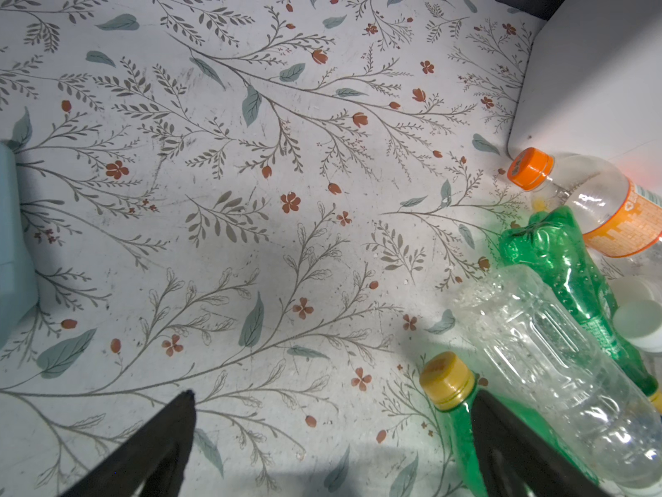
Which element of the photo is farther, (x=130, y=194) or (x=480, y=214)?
(x=480, y=214)

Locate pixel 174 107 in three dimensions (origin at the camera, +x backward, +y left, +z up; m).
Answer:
(-0.229, 0.128, 0.108)

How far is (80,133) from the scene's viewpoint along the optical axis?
0.208 meters

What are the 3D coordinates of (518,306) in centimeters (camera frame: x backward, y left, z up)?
(-17.3, -11.7, -3.4)

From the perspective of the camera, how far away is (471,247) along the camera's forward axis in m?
0.246

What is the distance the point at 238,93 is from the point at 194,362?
0.205 meters

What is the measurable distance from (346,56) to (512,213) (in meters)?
0.218

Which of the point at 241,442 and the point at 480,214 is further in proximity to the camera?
the point at 480,214

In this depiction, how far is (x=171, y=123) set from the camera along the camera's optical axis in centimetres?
22.4

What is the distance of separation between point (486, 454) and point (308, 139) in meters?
0.227

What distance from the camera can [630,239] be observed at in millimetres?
222

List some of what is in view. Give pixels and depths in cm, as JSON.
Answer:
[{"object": "yellow-capped green bottle", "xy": [456, 430], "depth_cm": 17.0}]

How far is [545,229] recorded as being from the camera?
0.669 feet

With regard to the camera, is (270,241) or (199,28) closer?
(270,241)

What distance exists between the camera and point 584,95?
209 mm

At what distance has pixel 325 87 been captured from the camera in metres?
0.264

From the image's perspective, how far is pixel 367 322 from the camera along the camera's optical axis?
0.210m

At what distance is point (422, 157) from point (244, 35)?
199 mm
